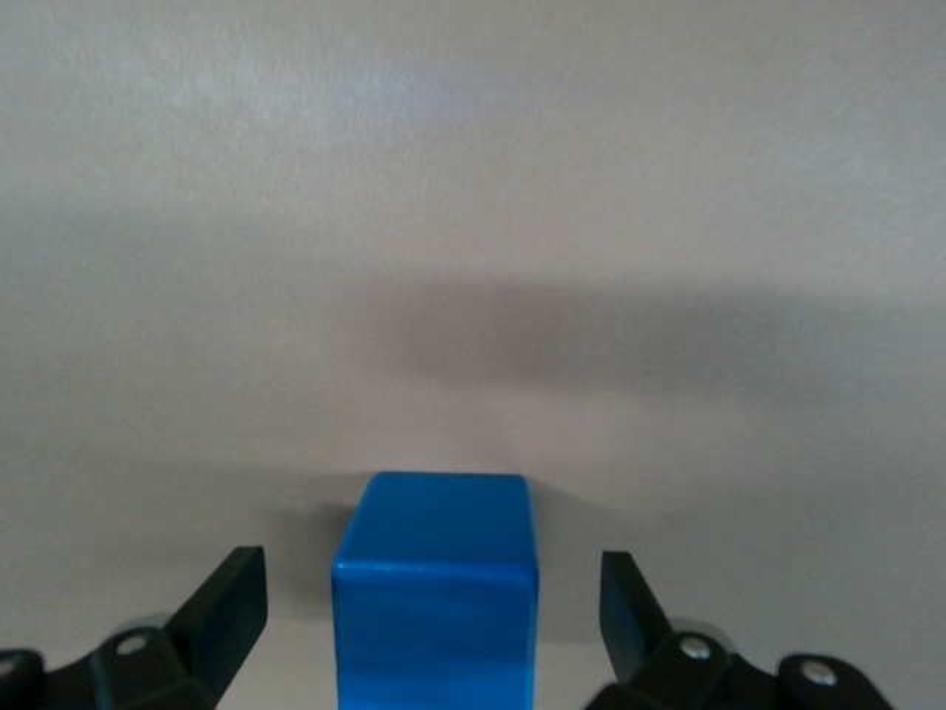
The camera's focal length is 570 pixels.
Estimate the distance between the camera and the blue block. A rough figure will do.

About 128 millimeters.

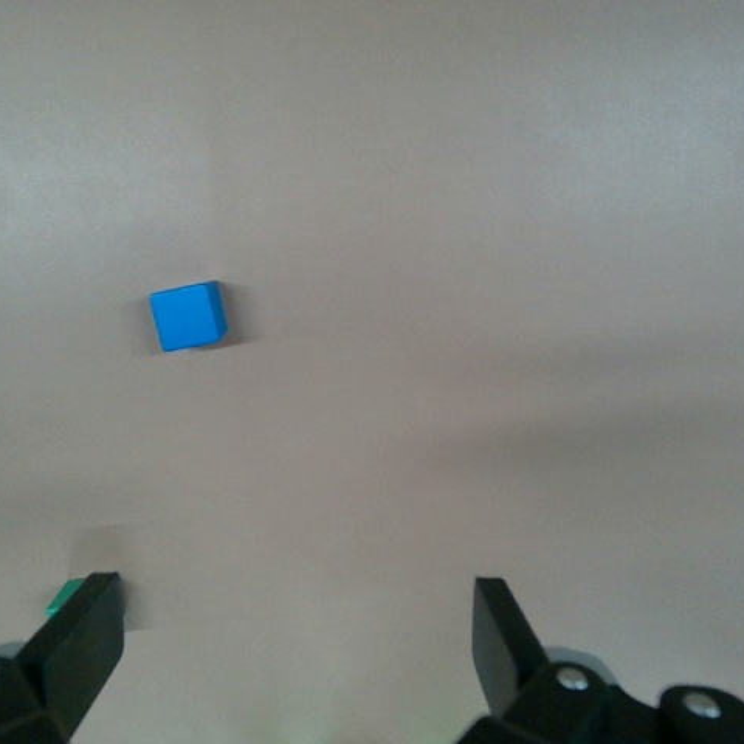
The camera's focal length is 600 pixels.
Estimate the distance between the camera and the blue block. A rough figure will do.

About 495 millimeters.

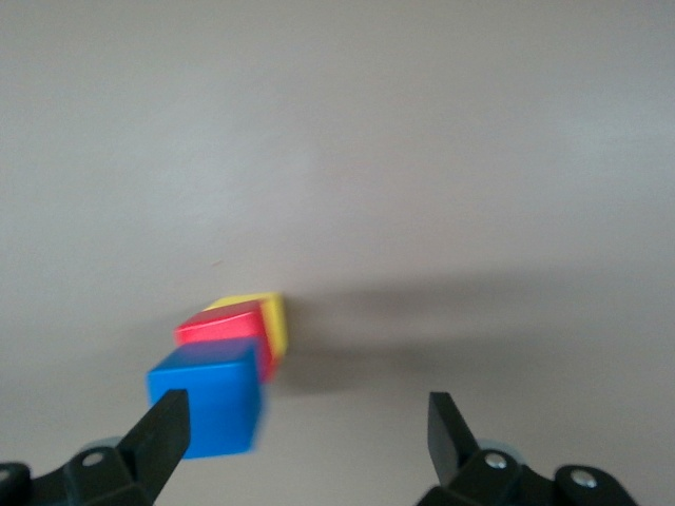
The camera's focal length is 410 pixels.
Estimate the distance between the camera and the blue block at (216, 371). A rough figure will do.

About 196 millimeters.

